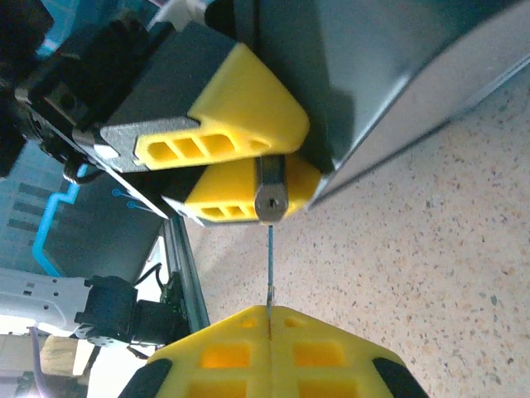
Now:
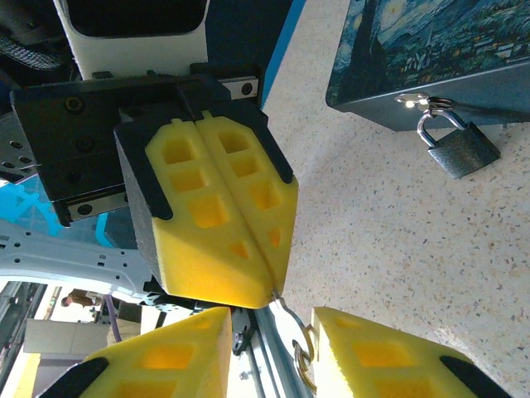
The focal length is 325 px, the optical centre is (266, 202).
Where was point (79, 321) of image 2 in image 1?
[10, 333]
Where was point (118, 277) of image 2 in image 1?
[46, 307]
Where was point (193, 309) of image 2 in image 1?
[130, 342]
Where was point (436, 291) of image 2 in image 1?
hidden
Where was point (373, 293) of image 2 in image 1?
hidden
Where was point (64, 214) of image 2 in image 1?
moved
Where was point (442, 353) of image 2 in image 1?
on the gripper
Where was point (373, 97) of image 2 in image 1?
hidden
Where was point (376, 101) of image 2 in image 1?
hidden
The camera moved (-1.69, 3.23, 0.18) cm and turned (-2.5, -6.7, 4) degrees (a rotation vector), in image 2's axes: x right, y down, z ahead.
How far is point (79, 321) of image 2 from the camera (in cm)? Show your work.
Same point in image 1: (10, 333)
Lens distortion: small
With the camera's turn undone = (10, 333) rotated by (2.5, 6.7, -4) degrees = (78, 322)
Shift in x = 78 - 79 = -1 px, too small to triangulate
Depth ≈ 470.0 cm
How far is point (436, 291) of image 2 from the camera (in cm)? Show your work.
Same point in image 1: hidden, so can't triangulate
Depth ≈ 22.4 cm
